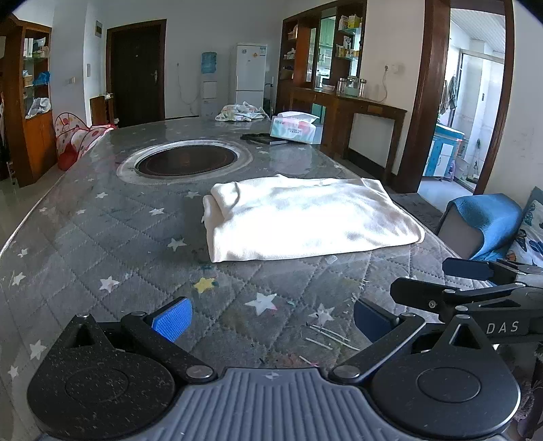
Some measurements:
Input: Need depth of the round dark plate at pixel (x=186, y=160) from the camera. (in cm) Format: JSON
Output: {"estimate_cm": 52.2}
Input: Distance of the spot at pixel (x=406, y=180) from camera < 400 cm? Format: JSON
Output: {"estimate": true}
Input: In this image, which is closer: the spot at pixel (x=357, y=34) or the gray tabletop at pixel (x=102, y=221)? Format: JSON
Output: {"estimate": "gray tabletop at pixel (x=102, y=221)"}
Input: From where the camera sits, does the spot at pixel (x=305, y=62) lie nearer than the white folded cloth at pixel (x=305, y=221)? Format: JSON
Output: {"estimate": false}
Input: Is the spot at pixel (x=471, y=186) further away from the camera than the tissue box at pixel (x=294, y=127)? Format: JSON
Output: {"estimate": true}
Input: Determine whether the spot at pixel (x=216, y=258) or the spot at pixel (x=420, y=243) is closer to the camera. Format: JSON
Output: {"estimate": "spot at pixel (x=216, y=258)"}
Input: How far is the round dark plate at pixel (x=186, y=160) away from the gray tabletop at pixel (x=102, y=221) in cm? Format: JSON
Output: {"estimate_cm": 26.7}
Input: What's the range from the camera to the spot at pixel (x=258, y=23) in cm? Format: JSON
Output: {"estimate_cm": 312.2}
